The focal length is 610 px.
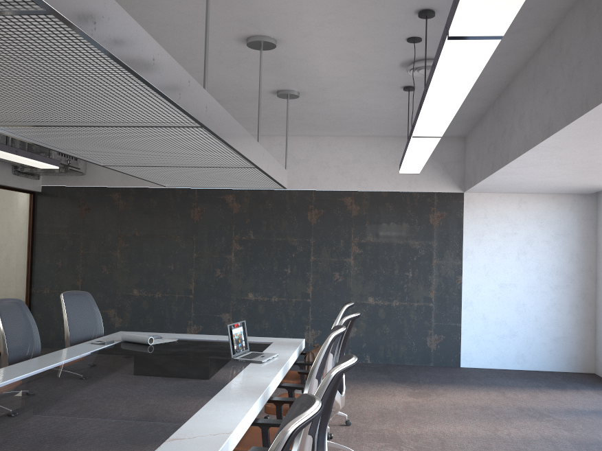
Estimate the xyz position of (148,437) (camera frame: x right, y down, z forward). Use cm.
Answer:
(-70, 97, 277)

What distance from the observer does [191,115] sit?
312 centimetres

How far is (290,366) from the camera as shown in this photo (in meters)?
4.93

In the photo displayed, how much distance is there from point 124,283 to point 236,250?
1.83m

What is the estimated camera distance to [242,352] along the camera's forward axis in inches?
193

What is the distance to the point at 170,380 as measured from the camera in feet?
13.1

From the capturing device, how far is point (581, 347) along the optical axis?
859 centimetres

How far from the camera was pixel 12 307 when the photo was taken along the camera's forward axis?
196 inches

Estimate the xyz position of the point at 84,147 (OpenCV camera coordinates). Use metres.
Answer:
(-1.54, -0.55, 4.38)

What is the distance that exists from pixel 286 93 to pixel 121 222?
4138 millimetres

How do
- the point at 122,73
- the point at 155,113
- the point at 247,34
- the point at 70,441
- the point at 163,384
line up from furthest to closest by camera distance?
the point at 247,34 > the point at 163,384 > the point at 155,113 > the point at 70,441 > the point at 122,73

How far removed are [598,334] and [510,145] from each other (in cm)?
402

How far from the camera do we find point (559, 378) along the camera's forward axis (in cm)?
812

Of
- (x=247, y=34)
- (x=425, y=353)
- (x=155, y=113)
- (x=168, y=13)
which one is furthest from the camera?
(x=425, y=353)

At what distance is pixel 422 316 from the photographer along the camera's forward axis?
8869 mm

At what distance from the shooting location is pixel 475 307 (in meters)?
8.79

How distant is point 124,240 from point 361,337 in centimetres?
392

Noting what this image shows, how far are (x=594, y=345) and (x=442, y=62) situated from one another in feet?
24.0

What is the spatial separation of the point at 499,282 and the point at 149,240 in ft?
17.3

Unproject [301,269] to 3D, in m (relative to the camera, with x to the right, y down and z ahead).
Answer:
(0.01, 0.66, 9.10)

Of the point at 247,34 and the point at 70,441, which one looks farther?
the point at 247,34

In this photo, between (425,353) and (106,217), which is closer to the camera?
(425,353)

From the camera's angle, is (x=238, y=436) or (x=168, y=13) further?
(x=168, y=13)
